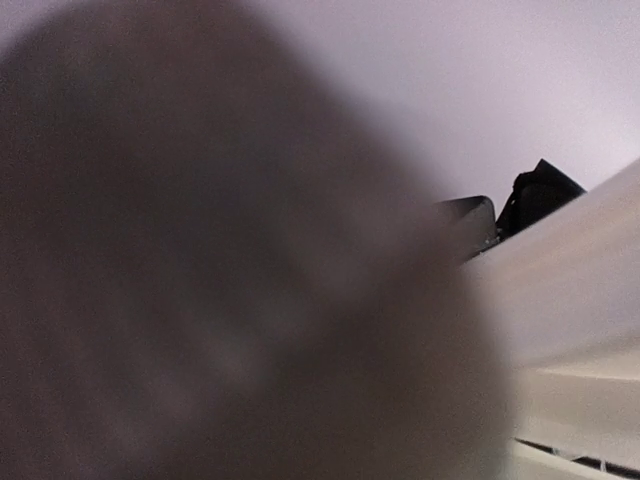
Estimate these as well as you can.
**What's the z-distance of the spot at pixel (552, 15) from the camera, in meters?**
0.307 meters

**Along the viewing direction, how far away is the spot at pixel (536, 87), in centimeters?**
35.5 centimeters

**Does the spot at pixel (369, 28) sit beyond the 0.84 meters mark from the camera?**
no

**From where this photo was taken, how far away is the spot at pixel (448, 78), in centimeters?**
38.9 centimeters

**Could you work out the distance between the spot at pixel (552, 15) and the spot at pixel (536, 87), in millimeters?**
107 millimeters

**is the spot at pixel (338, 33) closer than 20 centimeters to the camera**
no

